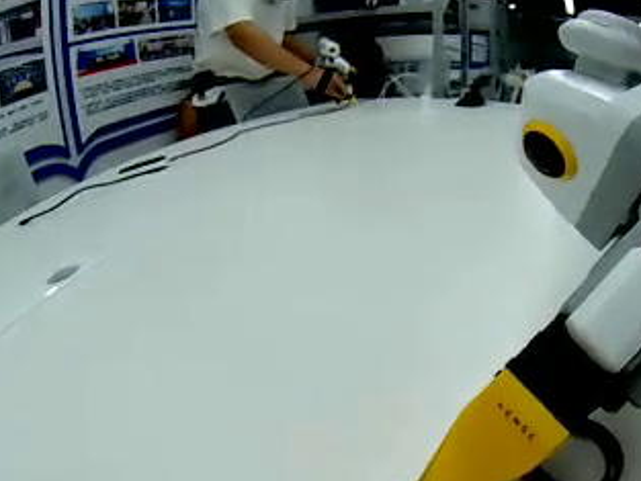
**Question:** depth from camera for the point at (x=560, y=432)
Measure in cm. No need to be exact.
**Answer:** 9

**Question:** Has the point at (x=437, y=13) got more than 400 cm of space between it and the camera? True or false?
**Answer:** false

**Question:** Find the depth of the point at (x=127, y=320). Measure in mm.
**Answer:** 297

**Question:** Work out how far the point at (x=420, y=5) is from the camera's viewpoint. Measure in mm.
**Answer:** 2067

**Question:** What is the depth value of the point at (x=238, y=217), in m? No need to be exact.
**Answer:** 0.47

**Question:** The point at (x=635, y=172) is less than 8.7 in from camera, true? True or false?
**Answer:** true

